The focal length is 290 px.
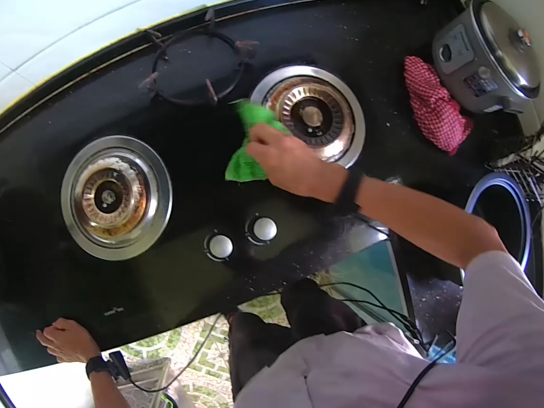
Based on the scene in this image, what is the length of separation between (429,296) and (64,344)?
31.96 inches

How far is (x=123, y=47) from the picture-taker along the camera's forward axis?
0.47 metres

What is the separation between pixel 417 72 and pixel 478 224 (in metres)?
0.43

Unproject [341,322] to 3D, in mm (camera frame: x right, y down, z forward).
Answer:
(150, 246, 564)

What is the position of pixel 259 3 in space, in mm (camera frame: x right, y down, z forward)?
(-20, -430, 514)

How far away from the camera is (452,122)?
541 mm

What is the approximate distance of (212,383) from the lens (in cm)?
124.9

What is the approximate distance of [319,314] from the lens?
596mm

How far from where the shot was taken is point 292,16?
548mm

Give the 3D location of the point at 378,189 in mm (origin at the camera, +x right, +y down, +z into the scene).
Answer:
(142, -21, 372)

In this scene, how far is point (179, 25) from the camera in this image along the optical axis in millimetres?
487

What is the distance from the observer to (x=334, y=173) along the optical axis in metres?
0.40

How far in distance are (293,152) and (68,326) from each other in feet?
1.76

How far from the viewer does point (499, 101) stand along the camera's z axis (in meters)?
0.50

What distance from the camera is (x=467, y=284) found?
26.5cm
